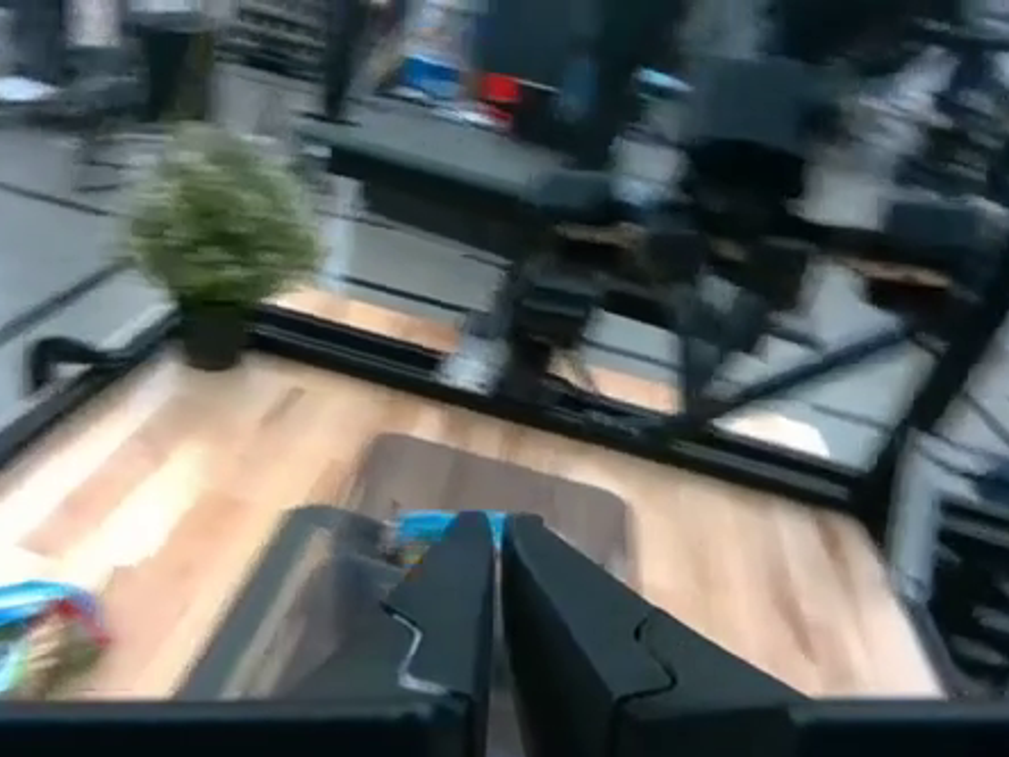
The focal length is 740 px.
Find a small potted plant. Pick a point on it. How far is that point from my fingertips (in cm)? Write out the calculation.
Where the fingertips would meet: at (497, 545), depth ≈ 11.0 cm
Small potted plant: at (223, 235), depth ≈ 61.4 cm
Ahead = object depth - fingertip depth = 61.4 - 11.0 = 50.4 cm
Right of the fingertips ≈ -18.1 cm
Down from the fingertips ≈ -17.0 cm
Distance = √(ahead² + right² + down²) = √(50.4² + (-18.1)² + (-17.0)²) = 56.2 cm
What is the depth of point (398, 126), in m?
1.196
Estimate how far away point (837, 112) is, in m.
0.264
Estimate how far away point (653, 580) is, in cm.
59.3
